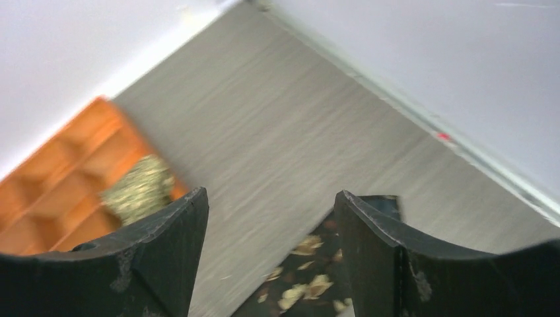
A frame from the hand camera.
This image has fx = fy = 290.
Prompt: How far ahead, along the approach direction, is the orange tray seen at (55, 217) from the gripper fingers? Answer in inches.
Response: 4.6

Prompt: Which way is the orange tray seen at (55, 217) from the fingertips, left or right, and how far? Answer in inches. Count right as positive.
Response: -12.2

